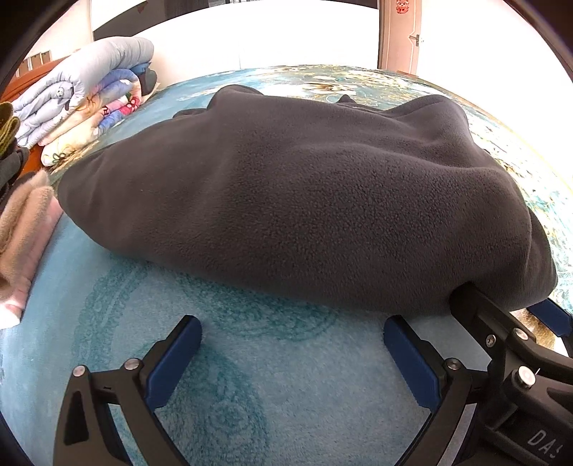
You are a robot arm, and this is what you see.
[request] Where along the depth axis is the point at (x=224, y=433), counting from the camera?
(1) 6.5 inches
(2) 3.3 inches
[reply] (2) 3.3 inches
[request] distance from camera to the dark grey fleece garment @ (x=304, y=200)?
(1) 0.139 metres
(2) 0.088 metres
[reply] (2) 0.088 metres
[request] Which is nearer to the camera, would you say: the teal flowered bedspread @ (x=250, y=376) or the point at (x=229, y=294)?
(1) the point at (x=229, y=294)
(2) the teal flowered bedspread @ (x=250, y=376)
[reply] (2) the teal flowered bedspread @ (x=250, y=376)
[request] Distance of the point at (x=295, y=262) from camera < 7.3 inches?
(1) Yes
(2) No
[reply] (1) Yes
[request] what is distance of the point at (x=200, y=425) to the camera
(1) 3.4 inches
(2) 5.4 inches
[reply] (1) 3.4 inches
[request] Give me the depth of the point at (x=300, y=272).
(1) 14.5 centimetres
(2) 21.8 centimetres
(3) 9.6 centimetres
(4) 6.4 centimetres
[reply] (3) 9.6 centimetres
